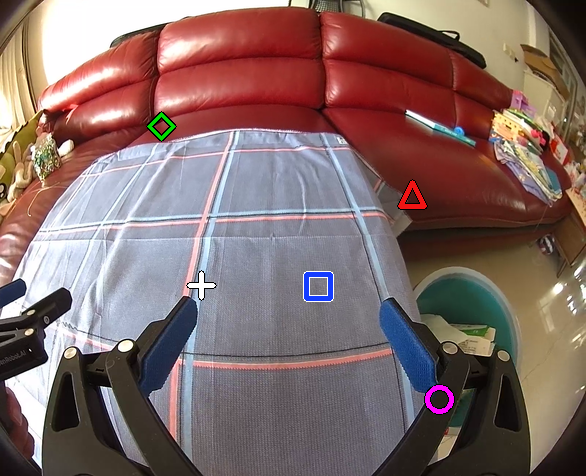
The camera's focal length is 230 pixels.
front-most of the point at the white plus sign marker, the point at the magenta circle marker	point at the magenta circle marker
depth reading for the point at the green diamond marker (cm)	64
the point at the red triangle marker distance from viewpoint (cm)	43
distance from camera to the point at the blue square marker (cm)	19
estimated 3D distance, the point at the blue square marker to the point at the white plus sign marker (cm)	10
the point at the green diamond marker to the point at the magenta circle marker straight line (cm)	89
